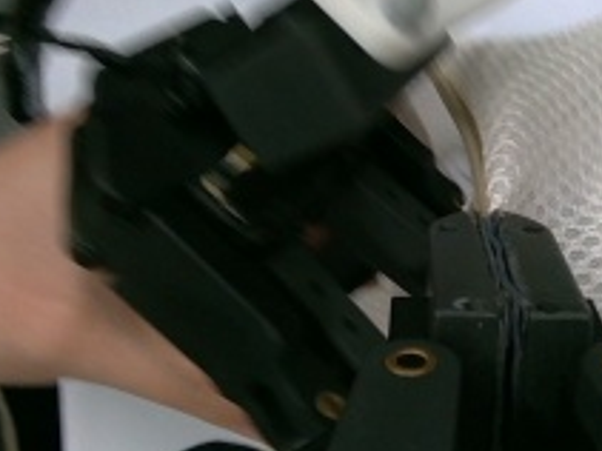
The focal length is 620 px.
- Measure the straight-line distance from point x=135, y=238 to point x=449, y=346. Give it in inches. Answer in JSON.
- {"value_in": 2.9}
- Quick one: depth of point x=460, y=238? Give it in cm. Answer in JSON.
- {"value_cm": 10.3}
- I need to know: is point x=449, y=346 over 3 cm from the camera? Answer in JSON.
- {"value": true}
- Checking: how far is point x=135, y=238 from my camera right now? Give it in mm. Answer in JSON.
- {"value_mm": 130}
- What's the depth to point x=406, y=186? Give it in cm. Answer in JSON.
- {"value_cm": 17.1}
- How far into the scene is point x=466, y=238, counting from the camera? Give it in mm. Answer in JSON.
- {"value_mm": 102}
